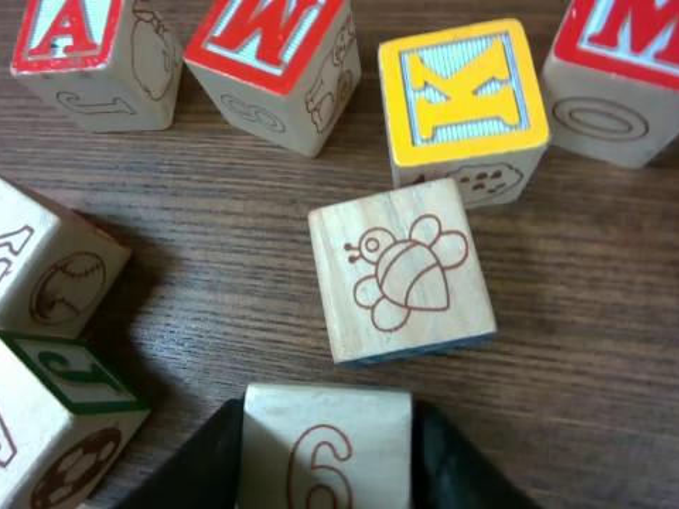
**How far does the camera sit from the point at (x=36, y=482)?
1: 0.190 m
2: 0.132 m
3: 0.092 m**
3

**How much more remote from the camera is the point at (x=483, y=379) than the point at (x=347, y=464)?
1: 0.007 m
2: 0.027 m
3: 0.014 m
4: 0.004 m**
2

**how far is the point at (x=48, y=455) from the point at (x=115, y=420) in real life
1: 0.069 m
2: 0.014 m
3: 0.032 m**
2

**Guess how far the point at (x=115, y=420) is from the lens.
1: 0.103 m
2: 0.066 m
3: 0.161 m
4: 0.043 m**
1

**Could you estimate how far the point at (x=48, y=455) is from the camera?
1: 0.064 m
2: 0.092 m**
2

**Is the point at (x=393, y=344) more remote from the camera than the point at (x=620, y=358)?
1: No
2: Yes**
1

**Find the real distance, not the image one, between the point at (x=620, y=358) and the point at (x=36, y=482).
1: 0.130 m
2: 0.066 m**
1

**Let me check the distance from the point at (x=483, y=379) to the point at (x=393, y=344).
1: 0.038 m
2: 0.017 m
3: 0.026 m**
1

